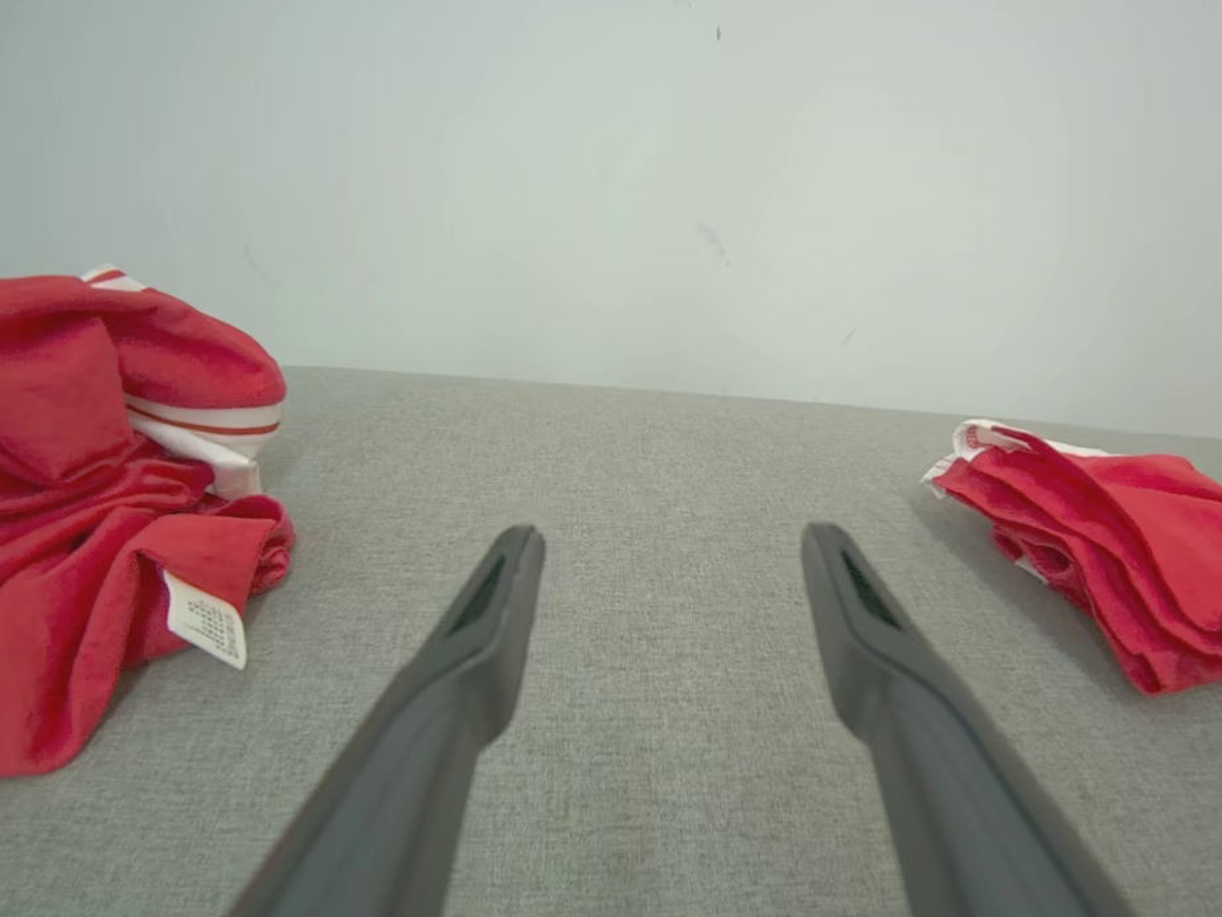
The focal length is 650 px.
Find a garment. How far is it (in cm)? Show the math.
Pixel: (48, 409)
Edges: (47, 276), (53, 768)
Size in the image = √((53 - 47)² + (768 - 276)²) = 492 px
Actual size ≈ 14.7 cm
Depth = focal length × actual size / size in the image = 650 × 14.7 / 492 = 19.4 cm
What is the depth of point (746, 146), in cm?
57.9
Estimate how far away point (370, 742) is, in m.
0.065
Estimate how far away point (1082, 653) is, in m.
0.260
